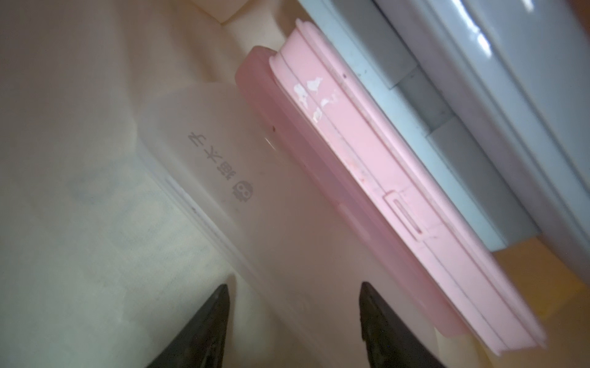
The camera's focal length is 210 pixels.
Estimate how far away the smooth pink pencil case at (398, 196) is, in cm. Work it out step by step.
Physical span ≈ 4.7 cm
Endpoints: (355, 231), (428, 173)
Span in the image = √((428 − 355)² + (231 − 173)²) = 93 px
Depth = focal length × physical span / span in the image = 210 × 4.7 / 93 = 10.6 cm
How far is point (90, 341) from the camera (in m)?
0.073
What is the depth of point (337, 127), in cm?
10.0
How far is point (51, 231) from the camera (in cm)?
7.6
